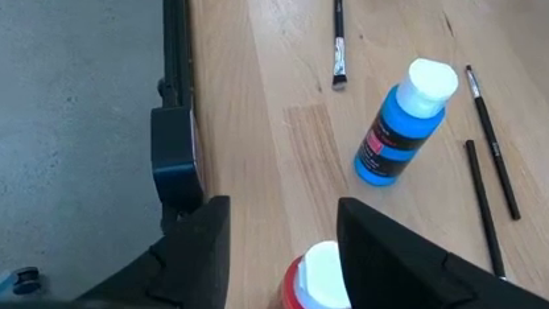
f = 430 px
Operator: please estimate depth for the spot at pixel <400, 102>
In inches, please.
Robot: 9.6 in
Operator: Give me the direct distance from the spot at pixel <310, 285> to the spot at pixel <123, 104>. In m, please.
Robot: 1.283 m
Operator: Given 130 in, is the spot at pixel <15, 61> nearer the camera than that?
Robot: yes
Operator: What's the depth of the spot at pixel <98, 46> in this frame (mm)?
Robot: 1441 mm
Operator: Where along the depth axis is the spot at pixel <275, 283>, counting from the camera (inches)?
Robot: 10.5 in
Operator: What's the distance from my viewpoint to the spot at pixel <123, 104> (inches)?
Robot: 52.5 in
